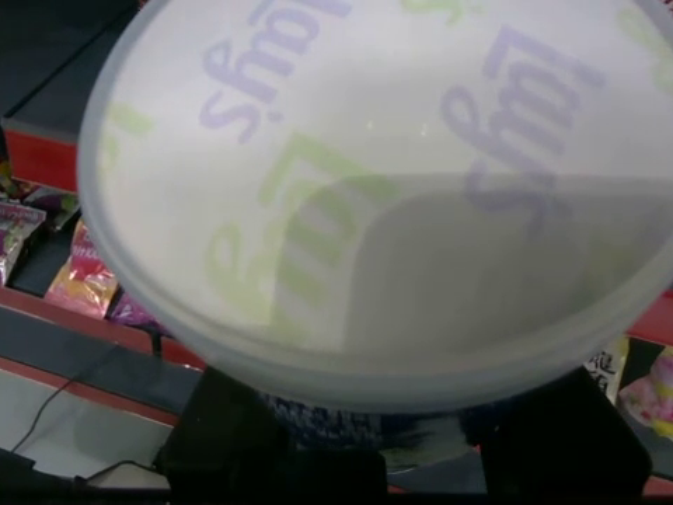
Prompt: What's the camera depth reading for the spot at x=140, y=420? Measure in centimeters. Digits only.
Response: 101.8

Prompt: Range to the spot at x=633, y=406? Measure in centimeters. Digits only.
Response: 65.1

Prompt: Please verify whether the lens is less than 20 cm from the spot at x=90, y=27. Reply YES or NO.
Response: NO

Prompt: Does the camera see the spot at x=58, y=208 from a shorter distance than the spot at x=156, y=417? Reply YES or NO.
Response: YES

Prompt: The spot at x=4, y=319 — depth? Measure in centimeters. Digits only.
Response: 111.0

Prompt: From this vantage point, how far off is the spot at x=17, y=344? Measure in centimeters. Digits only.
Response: 107.8

